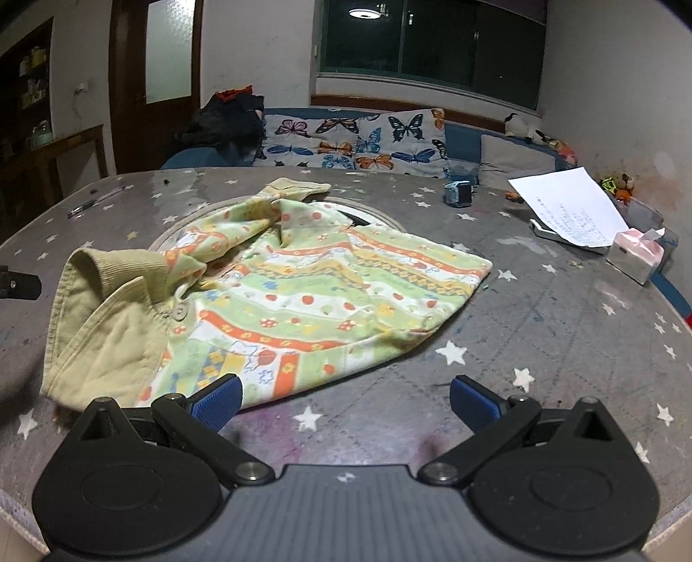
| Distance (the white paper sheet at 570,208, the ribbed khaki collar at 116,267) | 658 mm |
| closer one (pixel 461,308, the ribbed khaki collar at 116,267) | The ribbed khaki collar at 116,267 |
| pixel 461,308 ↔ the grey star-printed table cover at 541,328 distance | 81 mm |
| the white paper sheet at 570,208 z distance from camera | 473 mm |
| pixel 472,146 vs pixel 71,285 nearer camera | Pixel 71,285 |
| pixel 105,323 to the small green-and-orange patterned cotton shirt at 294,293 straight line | 142 mm |
